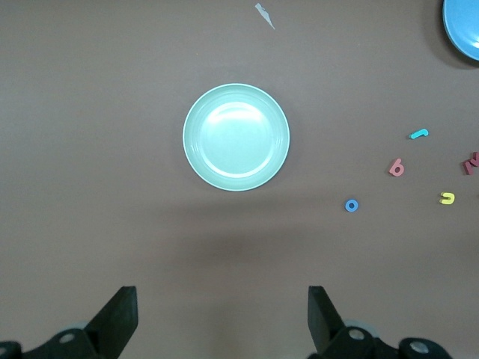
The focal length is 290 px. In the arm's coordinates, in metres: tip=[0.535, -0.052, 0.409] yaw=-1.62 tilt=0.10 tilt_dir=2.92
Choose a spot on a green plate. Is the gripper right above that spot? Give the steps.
Green plate: pixel (236, 137)
Where the gripper would land: (240, 176)
Offset right in the image ≈ -0.006 m
Offset up in the image ≈ 0.075 m
Image right, in the arm's axes = (cos(yaw), sin(yaw)) = (cos(-1.62), sin(-1.62)) = (-0.049, -0.999)
Image up, in the arm's axes = (-sin(yaw), cos(yaw)) = (0.999, -0.049)
Move = offset right · image right + offset up · image up = -0.006 · (-0.049, -0.999) + 0.075 · (0.999, -0.049) = (0.075, 0.002) m
Target = tip + move = (0.535, -0.052) + (0.075, 0.002) = (0.610, -0.050) m
Distance to move = √(0.075² + 0.002²) = 0.075 m
Lined up (within 0.02 m)? 0.075 ≥ 0.02, so no
